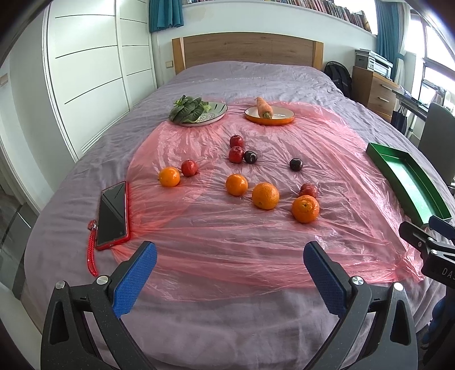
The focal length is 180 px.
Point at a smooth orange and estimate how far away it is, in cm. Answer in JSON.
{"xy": [266, 195], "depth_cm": 26.6}
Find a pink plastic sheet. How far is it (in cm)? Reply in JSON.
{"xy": [220, 247], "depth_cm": 22.4}
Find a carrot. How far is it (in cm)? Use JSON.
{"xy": [264, 109], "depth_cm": 49.7}
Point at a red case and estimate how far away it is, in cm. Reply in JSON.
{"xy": [125, 238], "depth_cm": 24.3}
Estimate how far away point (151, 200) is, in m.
0.29
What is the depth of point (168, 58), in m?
1.41
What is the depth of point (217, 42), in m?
1.26
